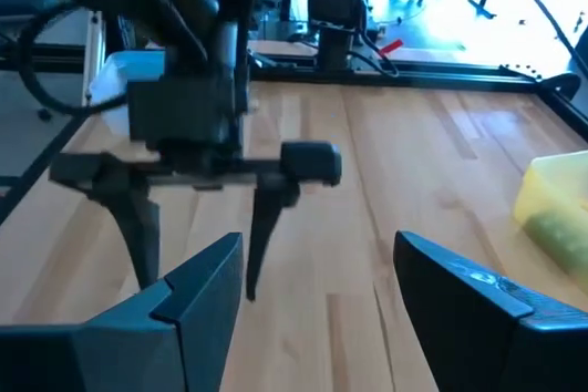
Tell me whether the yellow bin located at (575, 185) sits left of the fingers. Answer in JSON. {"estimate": false}
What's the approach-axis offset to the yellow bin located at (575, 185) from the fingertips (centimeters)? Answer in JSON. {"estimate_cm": 28.7}
